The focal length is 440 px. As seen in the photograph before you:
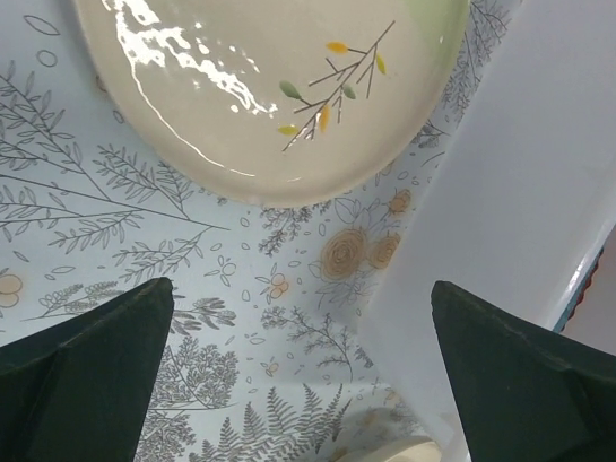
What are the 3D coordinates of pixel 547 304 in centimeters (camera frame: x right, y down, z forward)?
(11.3, 3.5, 20.9)

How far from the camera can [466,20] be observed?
259 mm

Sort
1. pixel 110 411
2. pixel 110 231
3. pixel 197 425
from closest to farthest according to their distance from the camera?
pixel 110 411 < pixel 110 231 < pixel 197 425

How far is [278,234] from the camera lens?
26.4 cm

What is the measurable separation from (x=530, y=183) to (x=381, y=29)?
4.54 inches

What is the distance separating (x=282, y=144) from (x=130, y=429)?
16.0 cm

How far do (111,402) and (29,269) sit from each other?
12.0 cm

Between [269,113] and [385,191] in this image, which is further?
[385,191]

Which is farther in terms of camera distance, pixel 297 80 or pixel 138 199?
pixel 297 80

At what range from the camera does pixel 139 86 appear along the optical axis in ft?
0.610

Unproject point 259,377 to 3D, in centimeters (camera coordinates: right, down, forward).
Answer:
(-3.4, 10.2, 30.5)

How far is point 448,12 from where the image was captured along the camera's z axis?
257 millimetres

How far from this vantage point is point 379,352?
0.306 metres

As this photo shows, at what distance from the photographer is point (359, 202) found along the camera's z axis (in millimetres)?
291

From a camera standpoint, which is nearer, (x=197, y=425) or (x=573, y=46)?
(x=573, y=46)

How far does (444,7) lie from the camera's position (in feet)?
0.838

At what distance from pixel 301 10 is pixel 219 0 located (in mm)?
42

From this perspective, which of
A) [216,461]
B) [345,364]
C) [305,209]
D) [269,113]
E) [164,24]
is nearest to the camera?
[164,24]

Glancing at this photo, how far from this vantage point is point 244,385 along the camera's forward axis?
300 millimetres

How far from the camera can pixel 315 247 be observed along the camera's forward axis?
285 mm

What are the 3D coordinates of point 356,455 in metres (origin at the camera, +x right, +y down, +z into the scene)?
(0.043, 0.200, 0.390)

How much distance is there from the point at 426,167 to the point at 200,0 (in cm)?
18.9

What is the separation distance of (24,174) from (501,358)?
0.184 meters
